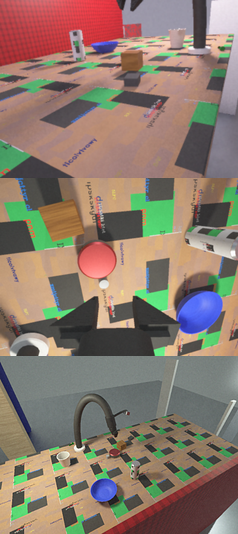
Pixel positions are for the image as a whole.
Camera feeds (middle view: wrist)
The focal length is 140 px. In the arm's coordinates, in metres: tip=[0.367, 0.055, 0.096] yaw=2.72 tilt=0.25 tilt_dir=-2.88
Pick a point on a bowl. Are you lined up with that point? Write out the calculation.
Bowl: pixel (198, 311)
Spot straight below the gripper: (101, 260)
Gap right in the picture ≈ 0.321 m
Gap up in the picture ≈ -0.213 m
Picture right, in the arm's axes = (cos(yaw), sin(yaw)) = (cos(2.72), sin(2.72)) = (-0.912, 0.409)
Picture up, in the arm's axes = (-sin(yaw), cos(yaw)) = (-0.409, -0.912)
Move = gap right × picture right + gap up × picture up = 0.321 × (-0.912, 0.409) + (-0.213) × (-0.409, -0.912) = (-0.206, 0.326) m
New position = tip + move = (0.367, 0.055) + (-0.206, 0.326) = (0.161, 0.381) m
Distance to move = √((-0.206)² + 0.326²) = 0.386 m
Lined up (within 0.02 m)? 0.386 ≥ 0.02, so no
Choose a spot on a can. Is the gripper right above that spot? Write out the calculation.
Can: pixel (96, 259)
Spot straight below the gripper: (101, 260)
Gap right in the picture ≈ -0.010 m
Gap up in the picture ≈ 0.002 m
Picture right, in the arm's axes = (cos(yaw), sin(yaw)) = (cos(2.72), sin(2.72)) = (-0.912, 0.409)
Picture up, in the arm's axes = (-sin(yaw), cos(yaw)) = (-0.409, -0.912)
Move = gap right × picture right + gap up × picture up = -0.010 × (-0.912, 0.409) + 0.002 × (-0.409, -0.912) = (0.008, -0.006) m
New position = tip + move = (0.367, 0.055) + (0.008, -0.006) = (0.375, 0.049) m
Distance to move = √(0.008² + (-0.006)²) = 0.010 m
Lined up (within 0.02 m)? 0.010 < 0.02, so yes
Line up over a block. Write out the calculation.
Block: pixel (62, 220)
Spot straight below the gripper: (101, 260)
Gap right in the picture ≈ -0.066 m
Gap up in the picture ≈ 0.083 m
Picture right, in the arm's axes = (cos(yaw), sin(yaw)) = (cos(2.72), sin(2.72)) = (-0.912, 0.409)
Picture up, in the arm's axes = (-sin(yaw), cos(yaw)) = (-0.409, -0.912)
Move = gap right × picture right + gap up × picture up = -0.066 × (-0.912, 0.409) + 0.083 × (-0.409, -0.912) = (0.026, -0.103) m
New position = tip + move = (0.367, 0.055) + (0.026, -0.103) = (0.393, -0.048) m
Distance to move = √(0.026² + (-0.103)²) = 0.106 m
Lined up before the move (within 0.02 m)? 0.106 ≥ 0.02, so no
